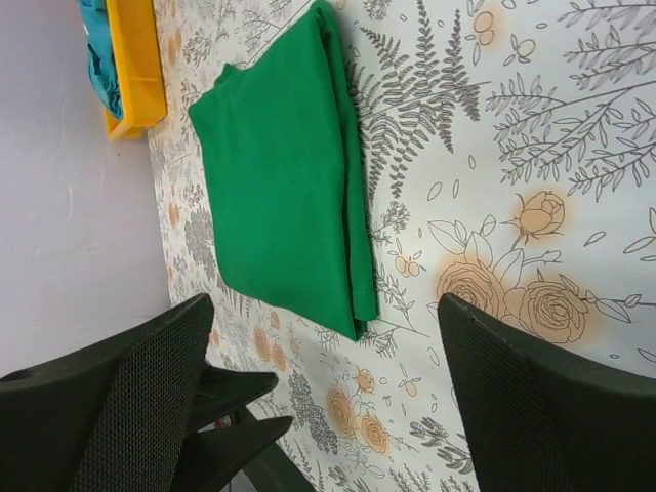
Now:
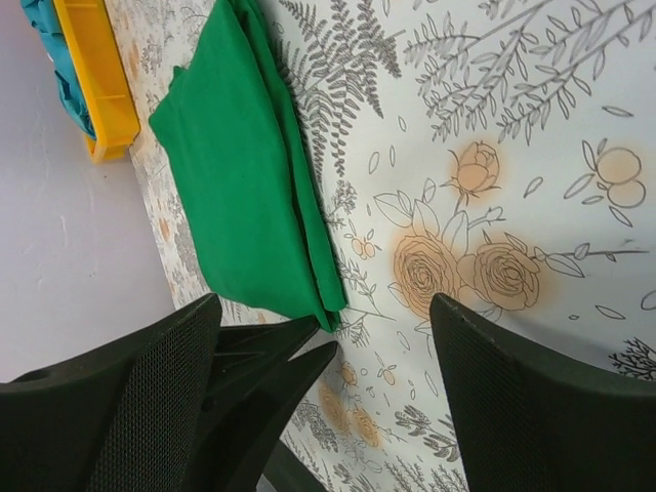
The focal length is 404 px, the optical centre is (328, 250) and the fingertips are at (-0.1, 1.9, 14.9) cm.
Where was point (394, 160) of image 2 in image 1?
[456, 192]
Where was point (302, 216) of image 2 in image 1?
[349, 229]
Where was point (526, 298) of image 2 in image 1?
[570, 334]
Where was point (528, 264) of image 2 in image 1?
[577, 305]
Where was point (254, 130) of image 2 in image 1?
[316, 142]
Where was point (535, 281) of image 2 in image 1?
[582, 320]
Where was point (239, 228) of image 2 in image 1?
[276, 229]
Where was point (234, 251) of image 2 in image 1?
[265, 250]
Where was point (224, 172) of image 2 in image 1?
[271, 175]
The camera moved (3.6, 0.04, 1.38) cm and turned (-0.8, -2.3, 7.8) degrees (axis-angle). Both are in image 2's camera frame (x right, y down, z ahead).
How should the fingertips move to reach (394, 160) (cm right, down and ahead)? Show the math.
Same point in image 1: (456, 192)
Lens distortion: small
Without the rotation = (456, 192) rotated by (0.8, 2.3, -7.8) degrees = (465, 167)
Shift in x = 465 - 394 = 71 px
Pixels from centre = 465 - 328 = 137 px
Depth = (focal length · move right - pixels from centre · move ahead) / shift = (404 · 3.6 - 137 · 1.38) / 71 = (1454.4 - 189.06) / 71 = 1265.34 / 71 = 17.8 cm
Right of the camera = (x - centre x) · depth / focal length = (394 - 328) · 17.8 / 404 = 2.9 cm
Down from the camera = (y - centre y) · depth / focal length = (160 - 250) · 17.8 / 404 = -4.0 cm
From the fingertips = (right, down, depth) - fingertips = (2.9, -4.0, 17.8) - (-0.1, 1.9, 14.9) = (3.0, -5.9, 2.9) cm
Between the fingers? no
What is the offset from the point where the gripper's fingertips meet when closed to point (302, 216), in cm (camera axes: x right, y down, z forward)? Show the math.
Same point in image 1: (349, 229)
Lens distortion: small
Without the rotation = (349, 229) rotated by (0.8, 2.3, -7.8) degrees = (362, 220)
Shift in x = 362 - 302 = 60 px
Pixels from centre = 362 - 328 = 34 px
Depth = (focal length · move right - pixels from centre · move ahead) / shift = (404 · 3.6 - 34 · 1.38) / 60 = (1454.4 - 46.92) / 60 = 1407.48 / 60 = 23.5 cm
Right of the camera = (x - centre x) · depth / focal length = (302 - 328) · 23.5 / 404 = -1.5 cm
Down from the camera = (y - centre y) · depth / focal length = (216 - 250) · 23.5 / 404 = -2.0 cm
From the fingertips = (right, down, depth) - fingertips = (-1.5, -2.0, 23.5) - (-0.1, 1.9, 14.9) = (-1.4, -3.9, 8.6) cm
Between the fingers? no
